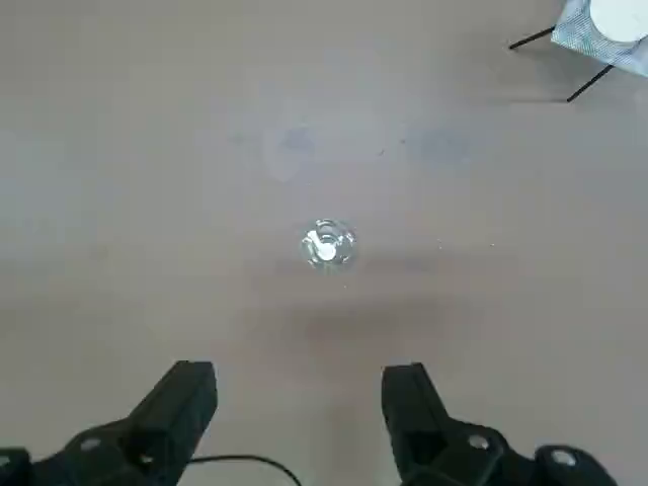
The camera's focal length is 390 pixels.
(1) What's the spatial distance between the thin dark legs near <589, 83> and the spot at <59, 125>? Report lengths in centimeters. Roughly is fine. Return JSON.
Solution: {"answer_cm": 77}
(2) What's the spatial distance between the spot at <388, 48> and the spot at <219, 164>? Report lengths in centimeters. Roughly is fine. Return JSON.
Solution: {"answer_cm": 30}
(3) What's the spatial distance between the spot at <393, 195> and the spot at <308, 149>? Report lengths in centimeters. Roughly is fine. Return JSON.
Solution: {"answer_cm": 15}
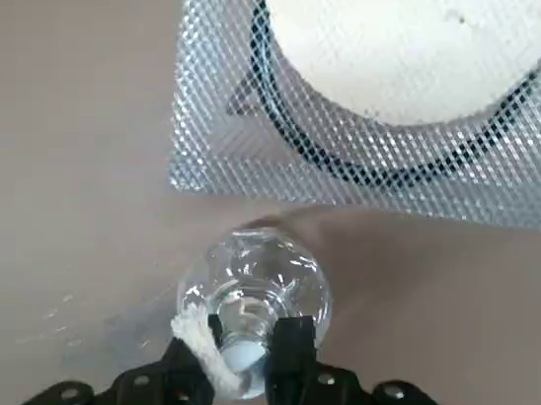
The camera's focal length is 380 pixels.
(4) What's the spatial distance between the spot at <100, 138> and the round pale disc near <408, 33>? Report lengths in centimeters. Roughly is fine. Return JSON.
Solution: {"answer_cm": 20}
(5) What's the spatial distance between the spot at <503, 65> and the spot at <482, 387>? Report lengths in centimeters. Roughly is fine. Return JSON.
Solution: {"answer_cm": 23}
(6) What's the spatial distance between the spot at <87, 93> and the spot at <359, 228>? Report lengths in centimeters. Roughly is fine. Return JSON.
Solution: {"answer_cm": 19}
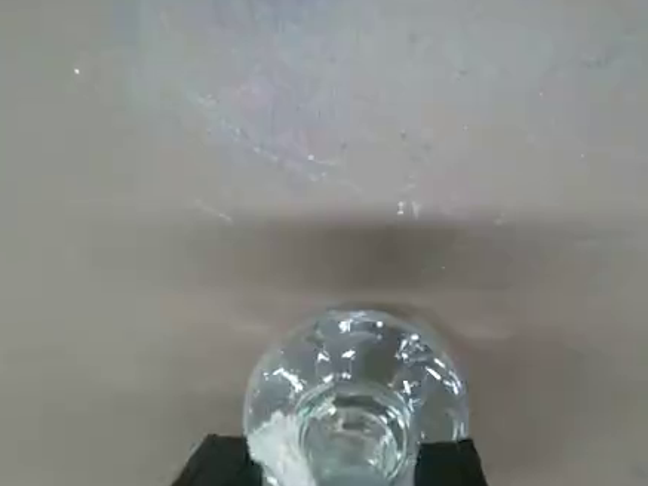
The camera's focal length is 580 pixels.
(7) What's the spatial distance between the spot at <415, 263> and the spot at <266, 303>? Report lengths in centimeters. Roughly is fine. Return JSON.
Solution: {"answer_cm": 6}
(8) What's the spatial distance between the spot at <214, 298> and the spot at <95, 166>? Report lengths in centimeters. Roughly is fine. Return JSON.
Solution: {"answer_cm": 7}
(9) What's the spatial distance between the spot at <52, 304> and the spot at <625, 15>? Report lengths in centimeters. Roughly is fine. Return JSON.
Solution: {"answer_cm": 25}
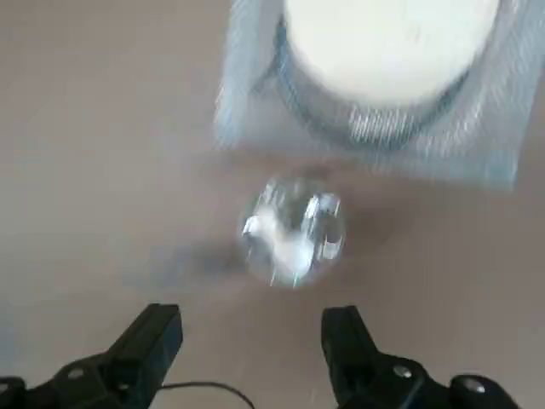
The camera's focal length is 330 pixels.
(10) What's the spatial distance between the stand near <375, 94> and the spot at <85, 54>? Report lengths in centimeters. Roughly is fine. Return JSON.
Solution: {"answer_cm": 24}
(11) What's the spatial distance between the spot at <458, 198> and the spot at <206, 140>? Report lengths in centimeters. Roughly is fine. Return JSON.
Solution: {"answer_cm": 21}
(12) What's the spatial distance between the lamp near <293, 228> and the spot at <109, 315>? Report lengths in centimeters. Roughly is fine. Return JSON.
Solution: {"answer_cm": 19}
